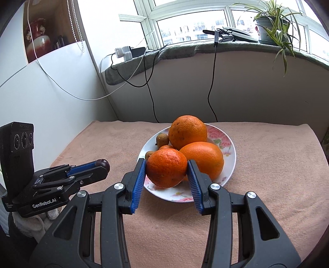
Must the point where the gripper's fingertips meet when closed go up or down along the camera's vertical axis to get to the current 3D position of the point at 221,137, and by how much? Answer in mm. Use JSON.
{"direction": "up", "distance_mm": 22}

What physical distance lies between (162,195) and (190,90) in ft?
1.140

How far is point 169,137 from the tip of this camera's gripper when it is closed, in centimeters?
11.2

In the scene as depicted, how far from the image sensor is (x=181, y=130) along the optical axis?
218mm

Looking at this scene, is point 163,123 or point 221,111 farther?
point 221,111

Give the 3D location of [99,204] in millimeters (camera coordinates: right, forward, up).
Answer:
(-41, 62, -47)

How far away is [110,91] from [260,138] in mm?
621

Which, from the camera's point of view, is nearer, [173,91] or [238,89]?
[238,89]

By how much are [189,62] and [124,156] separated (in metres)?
0.333

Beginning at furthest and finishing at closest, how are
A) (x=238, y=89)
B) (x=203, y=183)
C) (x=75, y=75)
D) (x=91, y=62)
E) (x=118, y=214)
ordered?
1. (x=91, y=62)
2. (x=75, y=75)
3. (x=238, y=89)
4. (x=203, y=183)
5. (x=118, y=214)

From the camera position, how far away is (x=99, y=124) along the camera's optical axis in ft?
1.566

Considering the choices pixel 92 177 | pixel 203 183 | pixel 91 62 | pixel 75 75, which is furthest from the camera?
pixel 91 62

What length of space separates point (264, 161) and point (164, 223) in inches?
8.13

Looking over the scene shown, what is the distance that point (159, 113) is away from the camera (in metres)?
0.522

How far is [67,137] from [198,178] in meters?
0.527

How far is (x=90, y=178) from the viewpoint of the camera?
0.127 metres

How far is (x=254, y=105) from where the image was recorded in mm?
353

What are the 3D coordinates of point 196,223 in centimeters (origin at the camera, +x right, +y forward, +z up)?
(4.5, 14.2, -13.3)

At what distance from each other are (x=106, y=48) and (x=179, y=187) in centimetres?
70.9

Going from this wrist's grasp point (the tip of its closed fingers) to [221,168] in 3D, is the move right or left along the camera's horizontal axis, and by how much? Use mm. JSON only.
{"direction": "right", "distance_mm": 77}

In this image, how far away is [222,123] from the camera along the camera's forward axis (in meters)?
0.295

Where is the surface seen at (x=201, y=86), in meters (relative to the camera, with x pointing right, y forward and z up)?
(0.119, 0.389, 0.144)

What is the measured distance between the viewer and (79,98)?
44.4 centimetres

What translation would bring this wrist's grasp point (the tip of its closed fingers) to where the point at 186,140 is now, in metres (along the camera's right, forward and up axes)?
(0.035, 0.085, 0.018)

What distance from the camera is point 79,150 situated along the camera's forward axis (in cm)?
37.0

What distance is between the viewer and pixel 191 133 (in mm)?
210
